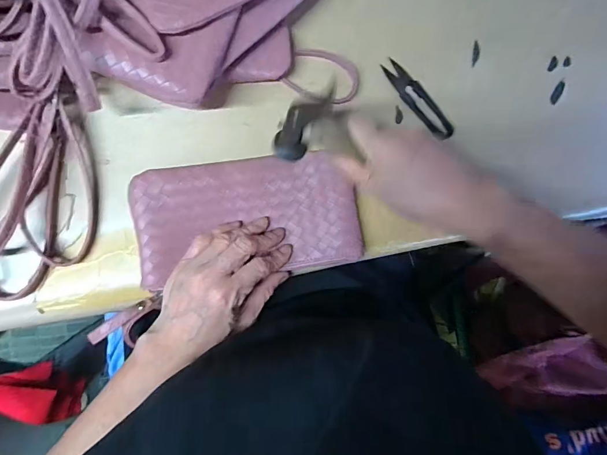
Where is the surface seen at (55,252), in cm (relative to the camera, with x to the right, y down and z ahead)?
(-22.9, 2.3, 35.2)

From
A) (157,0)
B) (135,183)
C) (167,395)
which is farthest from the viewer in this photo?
(135,183)

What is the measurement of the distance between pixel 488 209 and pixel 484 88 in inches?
6.44

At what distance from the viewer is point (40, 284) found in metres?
0.351

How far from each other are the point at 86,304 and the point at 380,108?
34.2 centimetres

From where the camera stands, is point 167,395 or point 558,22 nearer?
point 167,395

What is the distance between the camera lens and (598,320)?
28.9 cm

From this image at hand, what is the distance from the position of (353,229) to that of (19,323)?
0.320 m

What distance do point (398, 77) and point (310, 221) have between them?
0.174m

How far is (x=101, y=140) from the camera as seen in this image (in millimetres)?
360

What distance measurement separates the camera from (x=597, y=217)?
0.435 meters

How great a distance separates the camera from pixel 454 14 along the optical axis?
39.5cm

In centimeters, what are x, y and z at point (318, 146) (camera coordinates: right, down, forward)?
(1.5, -8.1, 38.2)

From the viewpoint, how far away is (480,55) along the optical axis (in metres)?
0.396

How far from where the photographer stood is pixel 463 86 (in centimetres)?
39.4

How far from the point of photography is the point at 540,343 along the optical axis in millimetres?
440

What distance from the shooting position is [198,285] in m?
0.314

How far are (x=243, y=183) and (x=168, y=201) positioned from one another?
0.069 metres

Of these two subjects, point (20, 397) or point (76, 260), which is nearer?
point (76, 260)

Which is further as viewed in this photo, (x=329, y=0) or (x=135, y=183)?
(x=329, y=0)

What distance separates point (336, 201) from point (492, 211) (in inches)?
5.29

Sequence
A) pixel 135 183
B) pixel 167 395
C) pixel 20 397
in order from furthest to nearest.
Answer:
pixel 20 397
pixel 135 183
pixel 167 395

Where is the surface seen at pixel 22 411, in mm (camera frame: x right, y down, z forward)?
(-421, 276, 572)
